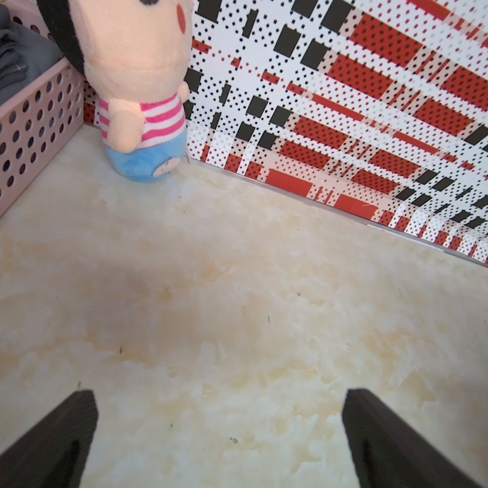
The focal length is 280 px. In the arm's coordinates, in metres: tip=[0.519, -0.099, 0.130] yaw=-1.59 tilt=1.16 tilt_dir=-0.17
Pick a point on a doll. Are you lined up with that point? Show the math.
Doll: at (128, 40)
Where the gripper would land if lowered vertically: (157, 438)
Gap right in the image ≈ -0.069 m
Gap up in the image ≈ 0.192 m
Image right, in the arm's axes = (cos(yaw), sin(yaw)) = (cos(-1.59), sin(-1.59)) = (-0.019, -1.000)
Image up, in the arm's axes = (-sin(yaw), cos(yaw)) = (1.000, -0.019)
Move = gap right · image right + gap up · image up = -0.069 · (-0.019, -1.000) + 0.192 · (1.000, -0.019) = (0.193, 0.065) m
Target = tip + move = (0.519, -0.099) + (0.193, 0.065) = (0.712, -0.034) m
Length of the move = √(0.193² + 0.065²) = 0.204 m
Lined up (within 0.02 m)? 0.204 ≥ 0.02, so no
